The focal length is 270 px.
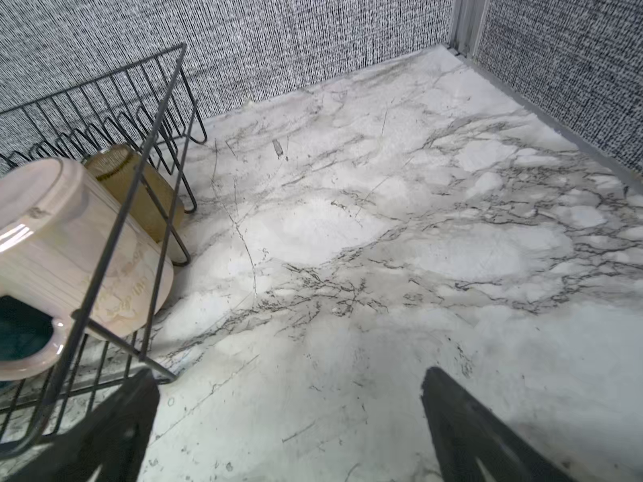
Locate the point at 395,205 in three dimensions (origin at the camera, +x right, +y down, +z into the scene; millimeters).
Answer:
(73, -35, 286)

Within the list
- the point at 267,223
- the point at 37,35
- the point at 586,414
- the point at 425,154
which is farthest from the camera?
the point at 37,35

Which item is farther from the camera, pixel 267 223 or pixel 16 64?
pixel 16 64

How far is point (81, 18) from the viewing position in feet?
1.180

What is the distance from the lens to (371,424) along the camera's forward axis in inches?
7.15

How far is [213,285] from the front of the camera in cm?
26.0

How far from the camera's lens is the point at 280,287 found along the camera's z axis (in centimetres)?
24.9

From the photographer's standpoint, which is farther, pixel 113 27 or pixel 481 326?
pixel 113 27

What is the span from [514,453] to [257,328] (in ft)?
0.623

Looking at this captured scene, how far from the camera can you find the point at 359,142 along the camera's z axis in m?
0.357

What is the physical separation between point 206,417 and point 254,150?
31.3 cm

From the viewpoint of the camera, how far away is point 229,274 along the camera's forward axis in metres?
0.266

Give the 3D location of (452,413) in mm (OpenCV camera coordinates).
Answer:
(39, 48, 88)

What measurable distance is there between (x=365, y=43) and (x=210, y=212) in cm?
39.1

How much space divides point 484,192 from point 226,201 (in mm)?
281

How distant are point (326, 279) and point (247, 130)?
0.290 metres

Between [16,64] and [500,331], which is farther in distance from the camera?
[16,64]

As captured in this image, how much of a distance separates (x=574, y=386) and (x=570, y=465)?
4.1 cm

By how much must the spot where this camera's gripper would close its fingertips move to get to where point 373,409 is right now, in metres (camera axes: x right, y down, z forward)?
(0.044, 0.055, 0.091)

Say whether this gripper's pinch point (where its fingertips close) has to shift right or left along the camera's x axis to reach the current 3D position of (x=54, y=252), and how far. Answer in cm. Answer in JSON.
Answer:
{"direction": "left", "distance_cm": 15.2}

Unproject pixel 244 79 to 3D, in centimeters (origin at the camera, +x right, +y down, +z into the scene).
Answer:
(-14.3, -27.5, 47.1)

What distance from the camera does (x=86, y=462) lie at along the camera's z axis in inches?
2.23

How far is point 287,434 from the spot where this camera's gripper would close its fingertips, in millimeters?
115

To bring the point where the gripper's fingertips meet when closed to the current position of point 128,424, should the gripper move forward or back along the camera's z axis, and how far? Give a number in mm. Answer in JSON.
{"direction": "back", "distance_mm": 24}

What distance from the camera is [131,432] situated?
7.6 cm

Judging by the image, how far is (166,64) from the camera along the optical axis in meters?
0.407

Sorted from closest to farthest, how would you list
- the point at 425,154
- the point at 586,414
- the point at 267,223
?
the point at 586,414
the point at 267,223
the point at 425,154
